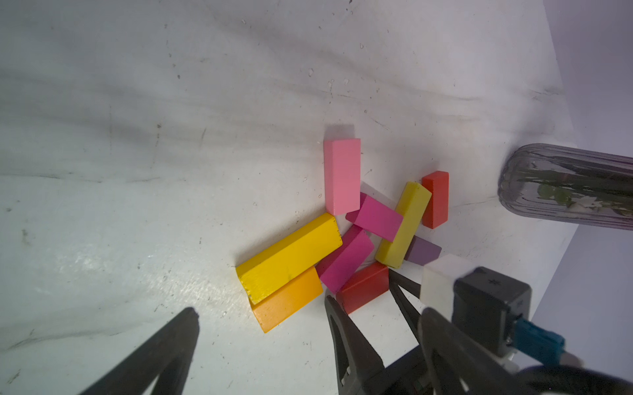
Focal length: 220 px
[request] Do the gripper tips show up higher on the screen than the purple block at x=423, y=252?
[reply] no
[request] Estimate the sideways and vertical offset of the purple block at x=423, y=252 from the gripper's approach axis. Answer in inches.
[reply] right: 5.2 in and down: 3.5 in
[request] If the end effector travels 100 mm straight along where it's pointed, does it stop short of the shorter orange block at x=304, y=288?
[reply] no
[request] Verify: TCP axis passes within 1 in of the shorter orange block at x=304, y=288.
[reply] no
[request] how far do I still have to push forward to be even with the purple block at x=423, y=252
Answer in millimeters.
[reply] about 142 mm
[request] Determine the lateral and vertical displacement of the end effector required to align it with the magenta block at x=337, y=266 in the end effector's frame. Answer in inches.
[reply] right: 0.9 in and down: 2.4 in
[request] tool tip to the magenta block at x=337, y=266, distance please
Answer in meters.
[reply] about 0.113 m
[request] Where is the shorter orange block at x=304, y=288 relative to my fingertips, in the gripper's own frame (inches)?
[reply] left: 0.2 in, down: 2.6 in and forward: 3.0 in
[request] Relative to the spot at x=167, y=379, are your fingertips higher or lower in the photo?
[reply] higher
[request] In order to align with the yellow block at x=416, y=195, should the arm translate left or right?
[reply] right
